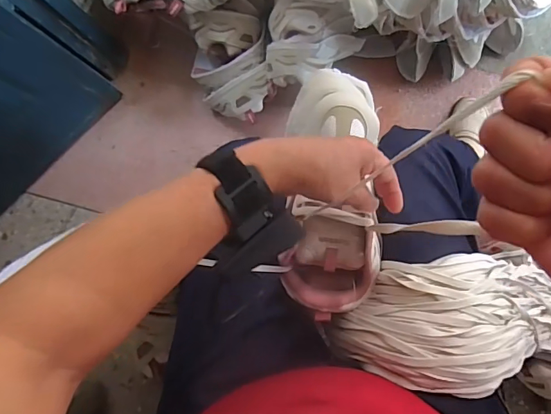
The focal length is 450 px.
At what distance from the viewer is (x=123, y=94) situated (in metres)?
1.048

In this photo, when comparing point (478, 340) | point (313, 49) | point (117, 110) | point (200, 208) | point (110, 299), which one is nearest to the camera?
point (110, 299)

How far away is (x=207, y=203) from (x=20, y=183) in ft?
2.815

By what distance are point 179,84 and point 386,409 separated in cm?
85.5

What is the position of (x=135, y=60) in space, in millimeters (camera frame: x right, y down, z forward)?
(-318, -343, 1076)

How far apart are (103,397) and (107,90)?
626mm

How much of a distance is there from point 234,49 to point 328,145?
639mm

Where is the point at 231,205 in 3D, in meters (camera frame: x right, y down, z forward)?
(-0.028, -0.002, 0.305)

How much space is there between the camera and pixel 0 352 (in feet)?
0.770

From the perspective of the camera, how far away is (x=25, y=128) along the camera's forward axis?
919mm

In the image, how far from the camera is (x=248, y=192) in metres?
0.309

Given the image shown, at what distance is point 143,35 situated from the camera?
3.548ft

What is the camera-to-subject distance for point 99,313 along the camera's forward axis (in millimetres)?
262

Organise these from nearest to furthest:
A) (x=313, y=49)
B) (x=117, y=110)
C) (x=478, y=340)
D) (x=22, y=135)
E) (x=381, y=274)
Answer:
(x=478, y=340), (x=381, y=274), (x=313, y=49), (x=22, y=135), (x=117, y=110)

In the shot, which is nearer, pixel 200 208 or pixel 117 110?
pixel 200 208

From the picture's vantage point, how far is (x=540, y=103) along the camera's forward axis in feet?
0.501

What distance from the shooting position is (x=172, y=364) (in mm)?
499

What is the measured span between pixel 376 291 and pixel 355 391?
11.3cm

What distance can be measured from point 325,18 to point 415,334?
2.052 ft

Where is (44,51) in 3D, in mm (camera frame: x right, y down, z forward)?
(-403, -278, 841)

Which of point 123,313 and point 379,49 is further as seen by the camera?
point 379,49

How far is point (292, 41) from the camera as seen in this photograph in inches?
33.47

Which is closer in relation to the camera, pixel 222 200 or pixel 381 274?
pixel 222 200
